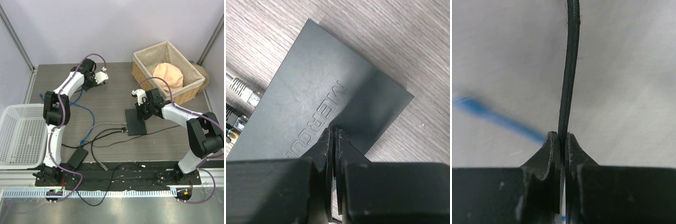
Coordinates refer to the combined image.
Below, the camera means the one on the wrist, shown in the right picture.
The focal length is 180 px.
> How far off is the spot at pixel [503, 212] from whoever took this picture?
Around 29 millimetres
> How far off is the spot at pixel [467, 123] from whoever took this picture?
Around 245 millimetres
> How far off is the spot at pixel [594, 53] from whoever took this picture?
Around 144 millimetres
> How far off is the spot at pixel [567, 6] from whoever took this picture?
Around 134 millimetres
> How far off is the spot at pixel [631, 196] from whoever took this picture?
Around 30 millimetres
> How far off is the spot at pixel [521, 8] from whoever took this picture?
Around 146 millimetres
